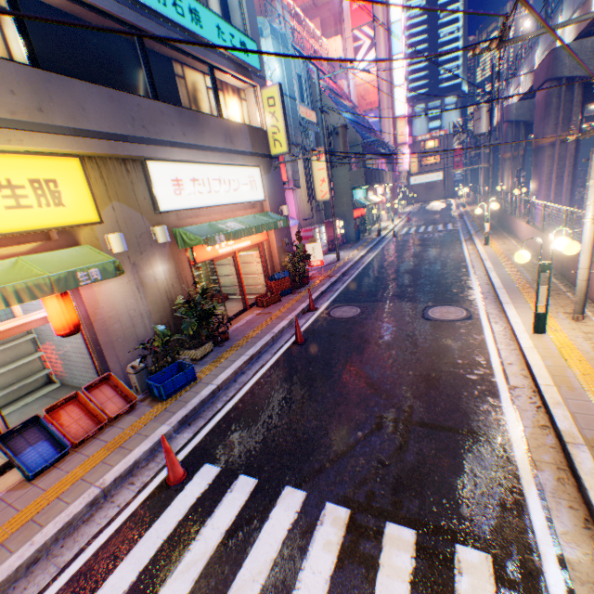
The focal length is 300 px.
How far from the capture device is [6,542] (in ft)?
13.1

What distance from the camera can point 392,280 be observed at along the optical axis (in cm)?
1328

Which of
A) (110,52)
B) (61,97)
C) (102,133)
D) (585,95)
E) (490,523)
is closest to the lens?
(490,523)

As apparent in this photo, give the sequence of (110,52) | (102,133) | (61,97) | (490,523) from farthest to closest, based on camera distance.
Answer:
1. (110,52)
2. (102,133)
3. (61,97)
4. (490,523)

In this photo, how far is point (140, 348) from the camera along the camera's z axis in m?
7.54

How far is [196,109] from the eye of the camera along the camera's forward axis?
31.9ft

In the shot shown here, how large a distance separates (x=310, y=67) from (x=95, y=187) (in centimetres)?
2605

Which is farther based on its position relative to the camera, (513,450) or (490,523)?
(513,450)

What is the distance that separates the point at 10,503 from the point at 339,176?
23984mm

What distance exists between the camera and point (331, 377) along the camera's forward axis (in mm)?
6863

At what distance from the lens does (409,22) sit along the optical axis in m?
75.5

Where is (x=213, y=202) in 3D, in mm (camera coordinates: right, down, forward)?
(-2735, -3068, 9672)

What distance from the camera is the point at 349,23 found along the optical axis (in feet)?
123

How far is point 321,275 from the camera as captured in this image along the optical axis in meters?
15.4

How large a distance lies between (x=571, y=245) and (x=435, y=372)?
360 centimetres

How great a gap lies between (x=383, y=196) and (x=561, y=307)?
97.9ft

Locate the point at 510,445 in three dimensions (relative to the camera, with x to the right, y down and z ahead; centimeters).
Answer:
(319, 222, 443)

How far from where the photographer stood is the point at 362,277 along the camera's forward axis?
570 inches

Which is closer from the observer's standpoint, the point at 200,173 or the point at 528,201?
the point at 200,173

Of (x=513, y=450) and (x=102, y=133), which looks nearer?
(x=513, y=450)

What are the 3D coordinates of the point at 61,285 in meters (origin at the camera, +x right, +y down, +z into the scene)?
(-4.06, -0.20, 5.12)

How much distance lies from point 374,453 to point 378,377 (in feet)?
6.88

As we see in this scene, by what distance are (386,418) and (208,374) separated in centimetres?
438
